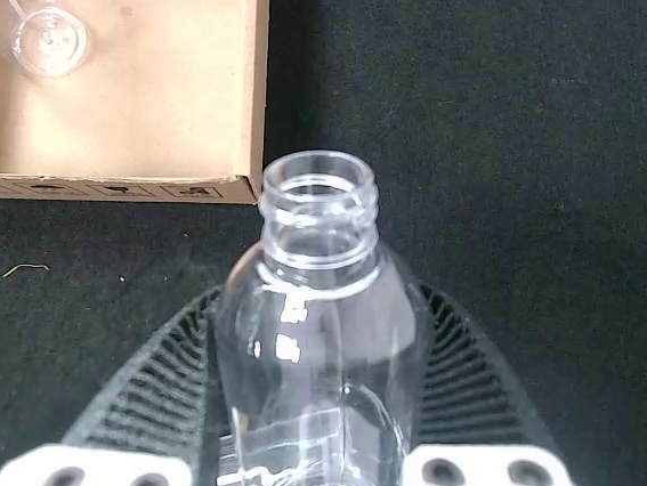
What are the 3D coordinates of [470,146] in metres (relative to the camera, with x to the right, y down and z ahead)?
(0.075, -0.049, 0.262)

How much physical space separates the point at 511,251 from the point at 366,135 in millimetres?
92

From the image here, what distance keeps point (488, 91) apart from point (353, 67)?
71 millimetres

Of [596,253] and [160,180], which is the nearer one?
[160,180]

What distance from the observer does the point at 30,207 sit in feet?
0.861

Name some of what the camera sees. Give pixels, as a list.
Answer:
- open bottle (317,226)

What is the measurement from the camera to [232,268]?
0.831 feet

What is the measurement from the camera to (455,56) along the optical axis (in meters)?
0.270

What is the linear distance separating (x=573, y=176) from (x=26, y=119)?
0.926 ft

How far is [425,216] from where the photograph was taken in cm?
25.7

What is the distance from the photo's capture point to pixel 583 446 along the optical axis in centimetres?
24.2

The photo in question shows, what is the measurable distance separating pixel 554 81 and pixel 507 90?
0.081 ft

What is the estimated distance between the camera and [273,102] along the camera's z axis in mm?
267

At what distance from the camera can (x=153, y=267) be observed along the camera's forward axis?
0.256m

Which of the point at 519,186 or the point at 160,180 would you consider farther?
the point at 519,186

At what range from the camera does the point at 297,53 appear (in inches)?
10.67

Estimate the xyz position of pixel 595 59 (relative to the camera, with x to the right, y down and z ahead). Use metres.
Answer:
(0.141, -0.095, 0.269)

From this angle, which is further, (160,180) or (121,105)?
(121,105)
